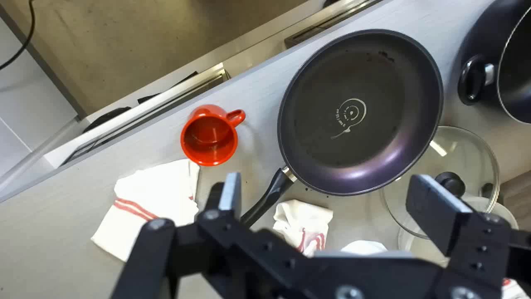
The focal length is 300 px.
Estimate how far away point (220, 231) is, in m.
0.11
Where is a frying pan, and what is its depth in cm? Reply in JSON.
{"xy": [352, 83], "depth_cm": 58.3}
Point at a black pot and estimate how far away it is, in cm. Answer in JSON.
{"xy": [485, 37], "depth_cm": 52.9}
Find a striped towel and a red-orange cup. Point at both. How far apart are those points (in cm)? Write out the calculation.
Striped towel: pixel (153, 187), depth ≈ 59.4 cm
Red-orange cup: pixel (209, 139), depth ≈ 58.2 cm
Gap in the image plane ≈ 14.5 cm
Depth gap = 59.4 - 58.2 = 1.2 cm
Distance = √(gap in the image plane² + depth gap²) = √(14.5² + 1.2²) = 14.5 cm
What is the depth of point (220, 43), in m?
1.44
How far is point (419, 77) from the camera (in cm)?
55.6
